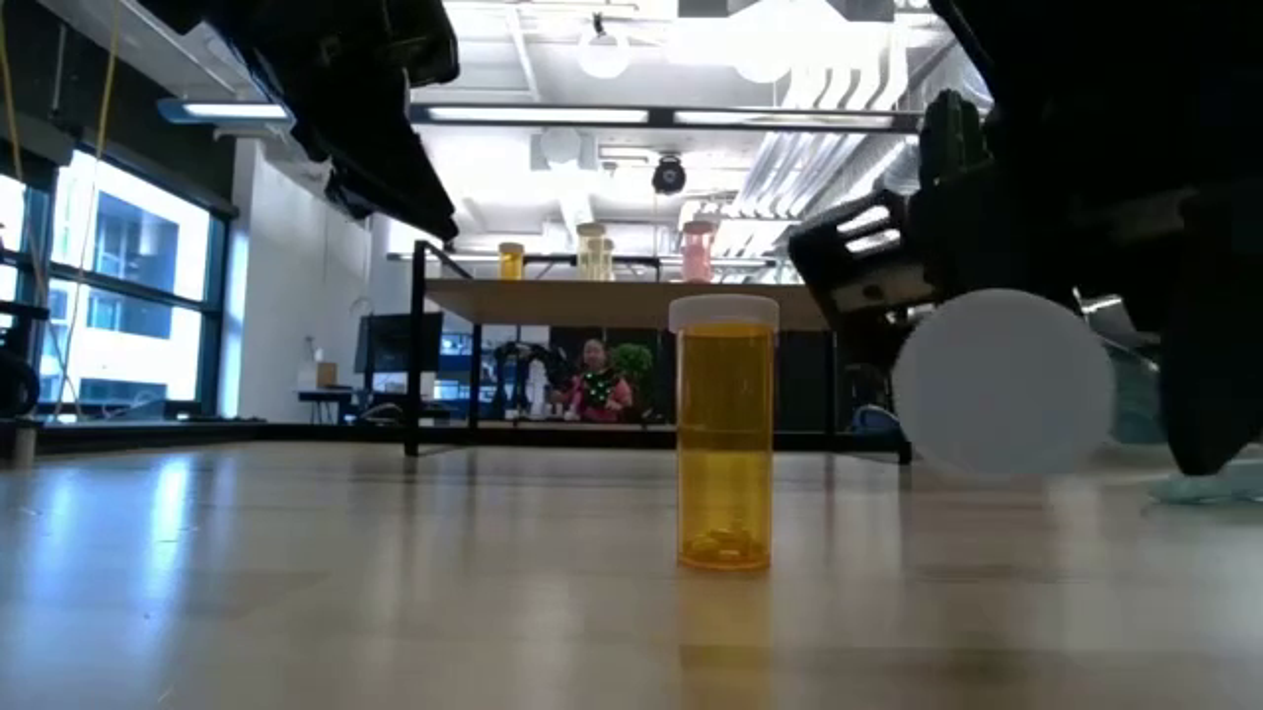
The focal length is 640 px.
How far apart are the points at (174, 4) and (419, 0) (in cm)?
14.2
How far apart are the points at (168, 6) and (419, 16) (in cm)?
14.5
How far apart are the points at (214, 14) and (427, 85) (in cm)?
12.0
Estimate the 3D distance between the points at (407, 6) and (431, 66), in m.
0.036
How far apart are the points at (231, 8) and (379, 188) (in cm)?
11.7
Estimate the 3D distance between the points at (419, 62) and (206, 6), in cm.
11.4
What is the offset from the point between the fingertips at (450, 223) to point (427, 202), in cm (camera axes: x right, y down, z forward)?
-0.7, -0.8, -2.2
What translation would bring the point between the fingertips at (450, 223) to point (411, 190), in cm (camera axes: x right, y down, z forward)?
-1.5, -1.3, -2.5
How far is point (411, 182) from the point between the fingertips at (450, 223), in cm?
3.4
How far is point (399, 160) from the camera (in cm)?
35.1
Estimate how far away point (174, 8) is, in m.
0.376
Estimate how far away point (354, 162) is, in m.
0.345
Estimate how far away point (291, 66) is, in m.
0.316
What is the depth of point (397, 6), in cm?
37.1
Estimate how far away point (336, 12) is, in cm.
29.1
